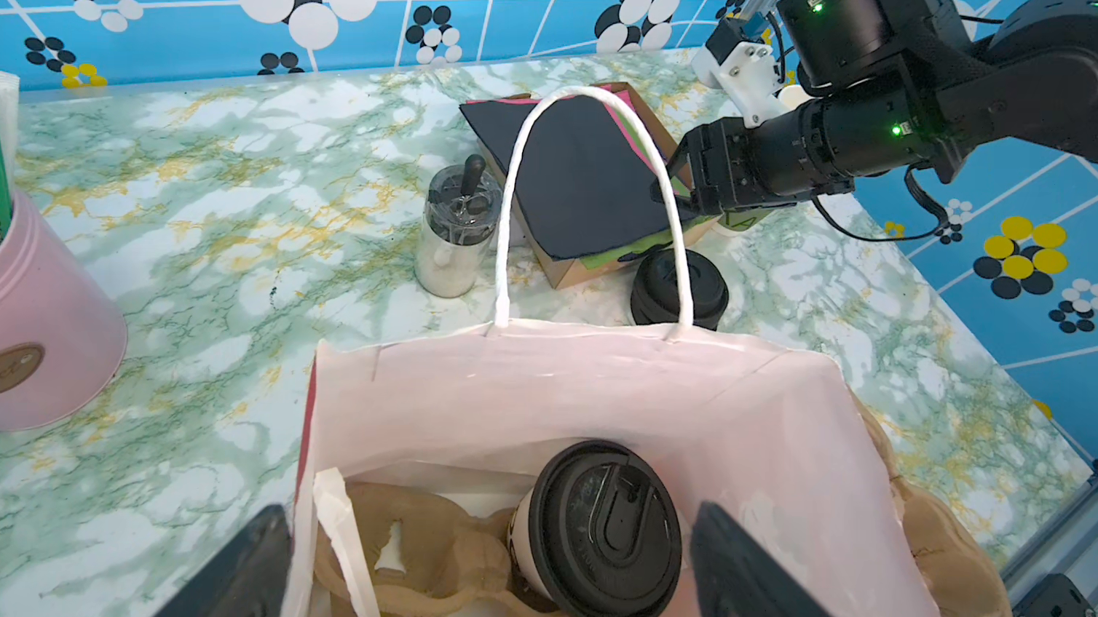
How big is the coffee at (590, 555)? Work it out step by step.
Real size ≈ 8.3 cm
Edge pixels: (553, 603), (654, 474)
Apparent size = sqrt((654 - 553)^2 + (603 - 474)^2) = 164 px
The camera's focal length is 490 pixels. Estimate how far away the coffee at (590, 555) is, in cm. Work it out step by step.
Distance from the camera = focal length * real size / apparent size = 490 * 8.3 / 164 = 24.8 cm
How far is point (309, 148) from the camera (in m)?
0.526
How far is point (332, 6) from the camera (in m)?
0.562
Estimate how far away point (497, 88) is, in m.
0.649
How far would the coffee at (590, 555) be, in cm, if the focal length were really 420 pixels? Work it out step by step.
Distance from the camera = focal length * real size / apparent size = 420 * 8.3 / 164 = 21.3 cm
